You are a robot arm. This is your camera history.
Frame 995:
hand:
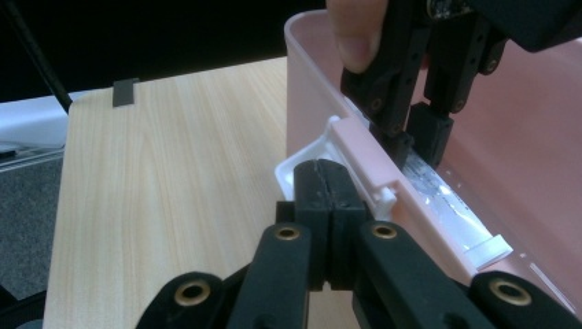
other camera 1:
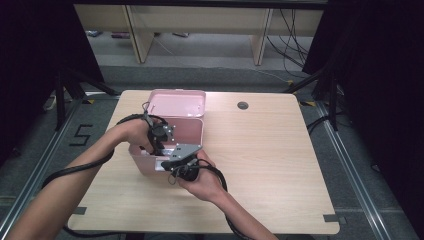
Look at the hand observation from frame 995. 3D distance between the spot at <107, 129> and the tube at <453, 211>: 0.294 metres.
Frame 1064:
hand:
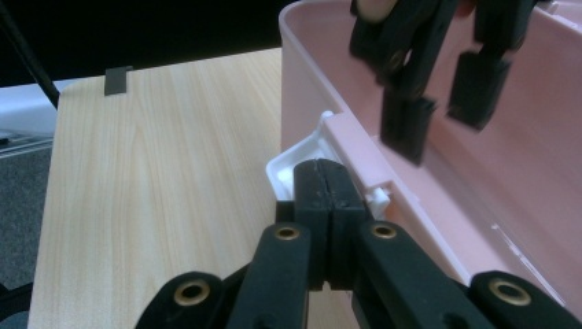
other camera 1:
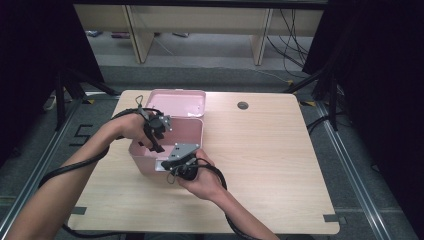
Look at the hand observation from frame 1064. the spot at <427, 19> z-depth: 0.110 metres.
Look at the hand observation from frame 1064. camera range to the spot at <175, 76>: 0.321 metres.
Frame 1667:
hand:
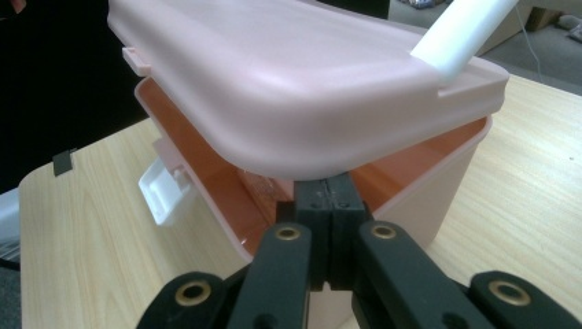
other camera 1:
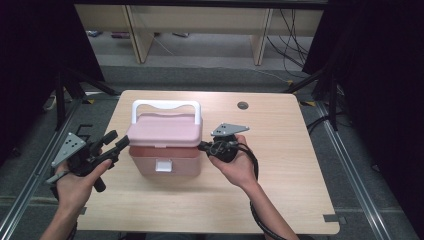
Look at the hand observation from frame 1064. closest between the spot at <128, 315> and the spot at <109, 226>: The spot at <128, 315>.
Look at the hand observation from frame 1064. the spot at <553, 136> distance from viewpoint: 0.187 metres.
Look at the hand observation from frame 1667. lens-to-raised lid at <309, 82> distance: 0.079 metres.
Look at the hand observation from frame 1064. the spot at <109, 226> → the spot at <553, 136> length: 0.301 metres.
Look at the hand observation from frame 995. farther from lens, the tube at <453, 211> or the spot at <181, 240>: The spot at <181, 240>.
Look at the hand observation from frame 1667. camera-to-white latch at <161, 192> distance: 0.185 metres.
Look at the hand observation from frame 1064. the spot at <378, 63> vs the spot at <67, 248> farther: The spot at <67, 248>.
